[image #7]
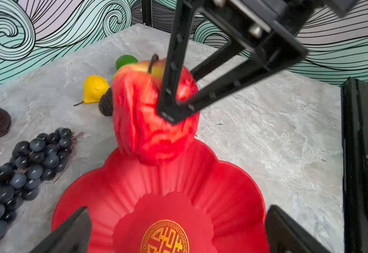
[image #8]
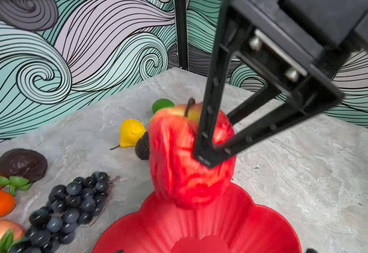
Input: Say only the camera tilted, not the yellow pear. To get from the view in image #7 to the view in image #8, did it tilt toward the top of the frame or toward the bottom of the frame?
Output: toward the top of the frame
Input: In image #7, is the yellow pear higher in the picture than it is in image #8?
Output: yes
